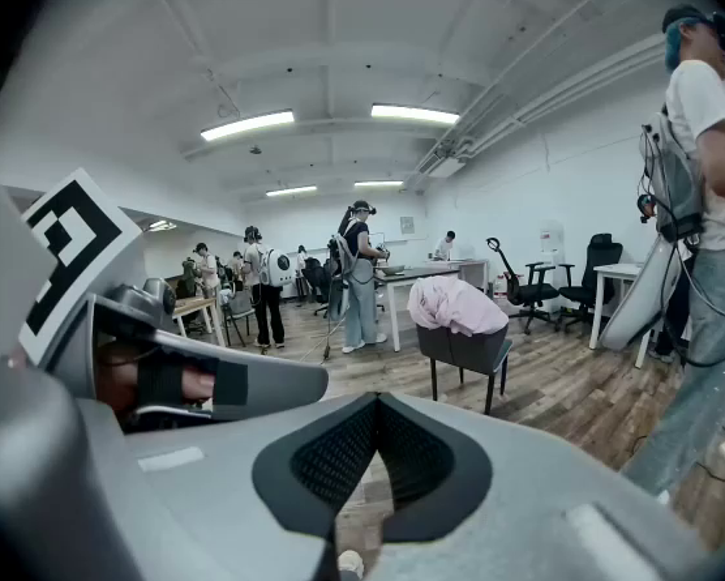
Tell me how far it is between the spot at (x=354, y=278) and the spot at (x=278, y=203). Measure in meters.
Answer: approximately 4.6 m
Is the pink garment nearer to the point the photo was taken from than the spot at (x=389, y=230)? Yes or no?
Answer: yes
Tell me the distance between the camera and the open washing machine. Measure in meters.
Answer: can't see any open washing machine
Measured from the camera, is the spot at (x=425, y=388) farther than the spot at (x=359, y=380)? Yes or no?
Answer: no
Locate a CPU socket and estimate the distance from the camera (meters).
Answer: not visible
